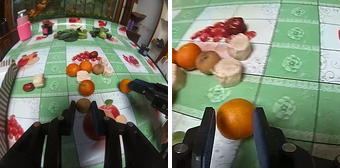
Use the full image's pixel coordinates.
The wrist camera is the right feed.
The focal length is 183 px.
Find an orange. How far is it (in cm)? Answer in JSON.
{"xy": [235, 119], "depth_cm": 12.9}
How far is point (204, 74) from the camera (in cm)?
20.8
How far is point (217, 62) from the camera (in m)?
0.190
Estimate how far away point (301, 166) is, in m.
0.063
